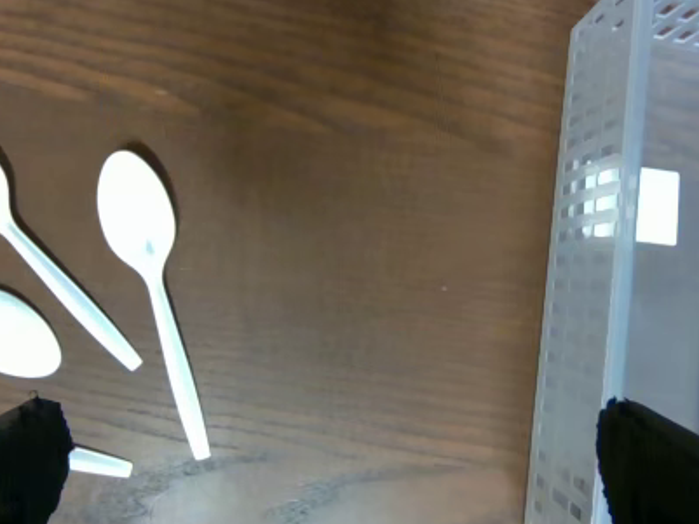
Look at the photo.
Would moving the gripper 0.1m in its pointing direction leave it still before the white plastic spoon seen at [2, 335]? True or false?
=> true
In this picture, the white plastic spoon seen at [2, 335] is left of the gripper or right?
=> Hmm, left.
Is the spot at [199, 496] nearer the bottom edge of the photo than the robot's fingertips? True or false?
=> True.
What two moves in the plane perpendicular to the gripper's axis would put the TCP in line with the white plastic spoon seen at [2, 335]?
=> Move the gripper 0.169m left and 0.106m down.
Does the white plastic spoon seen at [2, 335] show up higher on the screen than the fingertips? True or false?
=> True.
